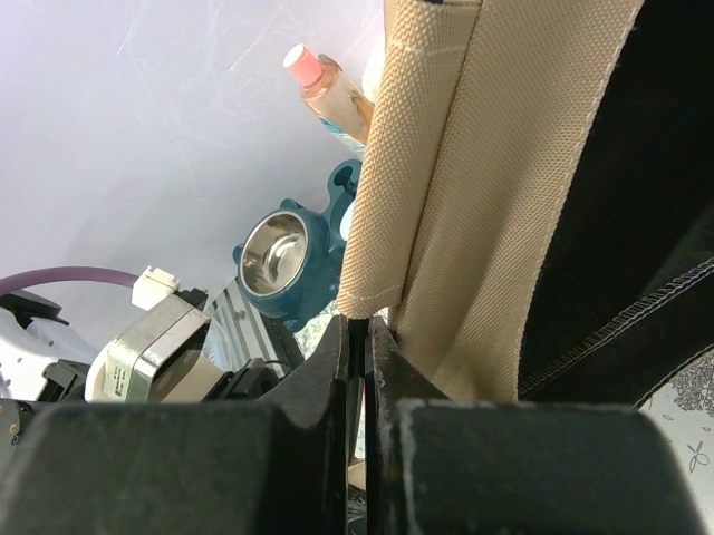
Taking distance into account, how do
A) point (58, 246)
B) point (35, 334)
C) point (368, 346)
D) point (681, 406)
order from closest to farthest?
point (368, 346) < point (681, 406) < point (35, 334) < point (58, 246)

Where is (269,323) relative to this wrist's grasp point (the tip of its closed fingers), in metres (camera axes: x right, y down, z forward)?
(-0.128, 0.053, 0.469)

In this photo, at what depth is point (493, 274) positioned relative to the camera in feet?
0.448

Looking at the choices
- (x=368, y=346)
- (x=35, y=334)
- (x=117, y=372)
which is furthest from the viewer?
(x=35, y=334)

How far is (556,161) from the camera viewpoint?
0.120 meters

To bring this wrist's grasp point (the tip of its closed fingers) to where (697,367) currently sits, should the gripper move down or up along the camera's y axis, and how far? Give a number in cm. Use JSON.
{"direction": "down", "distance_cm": 4.7}

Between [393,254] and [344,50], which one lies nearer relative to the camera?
[393,254]

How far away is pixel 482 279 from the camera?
0.138 meters

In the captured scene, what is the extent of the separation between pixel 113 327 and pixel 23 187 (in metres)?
0.249

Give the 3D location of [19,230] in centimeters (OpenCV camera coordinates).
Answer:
(-42.6, -5.2, 53.7)

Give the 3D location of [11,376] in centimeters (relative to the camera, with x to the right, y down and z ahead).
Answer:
(-26.9, 8.0, 33.2)

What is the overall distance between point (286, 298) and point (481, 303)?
0.423 m

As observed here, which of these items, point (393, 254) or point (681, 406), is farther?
point (681, 406)

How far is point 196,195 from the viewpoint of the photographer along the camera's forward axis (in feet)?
2.018

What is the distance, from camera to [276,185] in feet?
2.159

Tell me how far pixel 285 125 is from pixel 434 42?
55.9 centimetres

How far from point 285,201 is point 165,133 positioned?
0.561ft

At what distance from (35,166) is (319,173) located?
362 mm

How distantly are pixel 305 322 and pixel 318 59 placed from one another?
314 mm

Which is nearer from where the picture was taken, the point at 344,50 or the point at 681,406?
the point at 681,406

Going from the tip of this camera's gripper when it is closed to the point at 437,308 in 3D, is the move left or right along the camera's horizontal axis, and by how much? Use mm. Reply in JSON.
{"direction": "right", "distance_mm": 26}

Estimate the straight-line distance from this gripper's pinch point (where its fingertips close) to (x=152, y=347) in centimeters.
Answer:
9.1

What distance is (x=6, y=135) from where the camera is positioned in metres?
0.479

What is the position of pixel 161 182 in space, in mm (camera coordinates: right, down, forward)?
(-269, -121, 583)

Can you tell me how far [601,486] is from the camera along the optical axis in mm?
30

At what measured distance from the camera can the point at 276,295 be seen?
0.542m

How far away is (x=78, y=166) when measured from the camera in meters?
0.529
